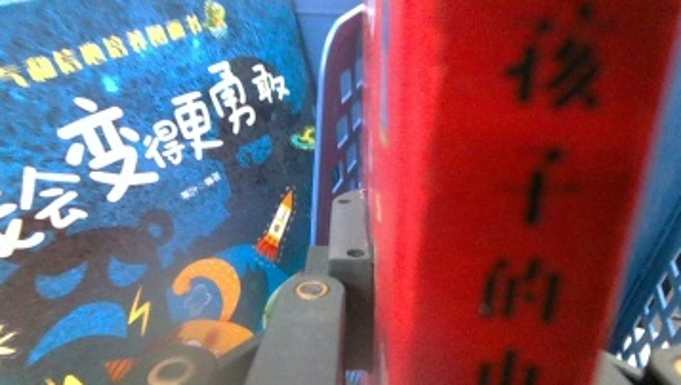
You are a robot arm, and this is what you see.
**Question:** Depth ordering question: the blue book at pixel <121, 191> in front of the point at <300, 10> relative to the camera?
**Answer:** Yes

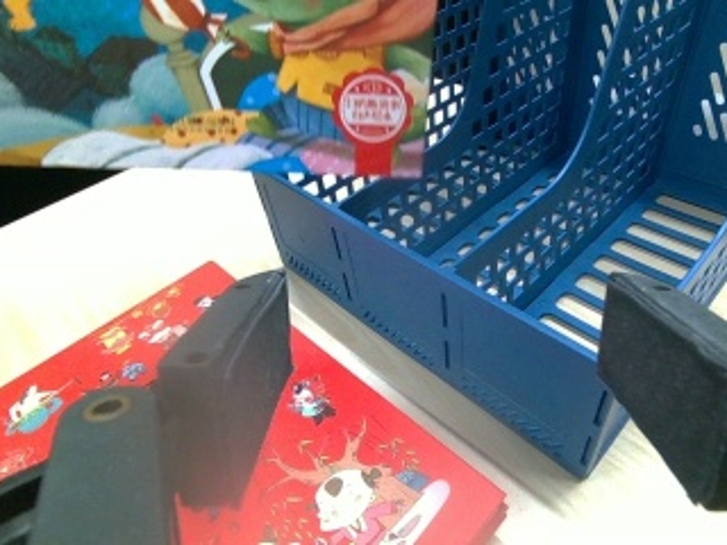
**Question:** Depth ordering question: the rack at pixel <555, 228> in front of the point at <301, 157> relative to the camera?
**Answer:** No

